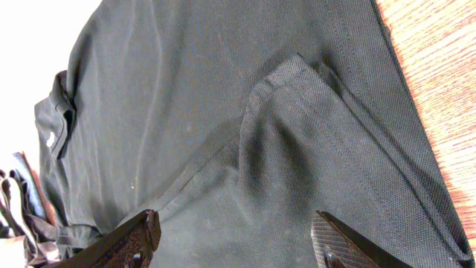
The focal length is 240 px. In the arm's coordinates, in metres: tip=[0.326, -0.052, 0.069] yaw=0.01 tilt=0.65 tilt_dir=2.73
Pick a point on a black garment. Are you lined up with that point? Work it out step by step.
Black garment: pixel (217, 133)
Spot straight below the gripper: (305, 168)
Gap right in the picture ≈ -0.076 m
Gap up in the picture ≈ 0.015 m
Picture right, in the arm's axes = (cos(yaw), sin(yaw)) = (cos(0.01), sin(0.01)) = (1.000, 0.010)
Picture up, in the arm's axes = (-sin(yaw), cos(yaw)) = (-0.010, 1.000)
Move = gap right × picture right + gap up × picture up = -0.076 × (1.000, 0.010) + 0.015 × (-0.010, 1.000) = (-0.076, 0.014) m
Goal = tip + move = (0.326, -0.052) + (-0.076, 0.014) = (0.250, -0.038) m
Distance to move = √((-0.076)² + 0.014²) = 0.077 m
Lined up (within 0.02 m)? 0.077 ≥ 0.02, so no
